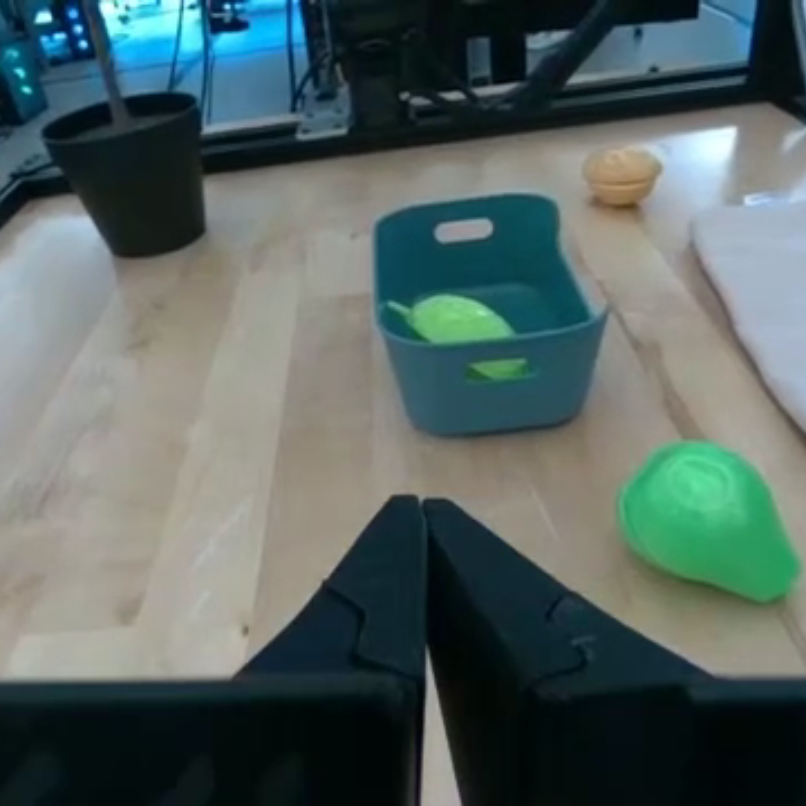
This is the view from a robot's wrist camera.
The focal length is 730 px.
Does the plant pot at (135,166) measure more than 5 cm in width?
yes
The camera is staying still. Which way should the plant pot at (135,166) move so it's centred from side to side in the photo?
right
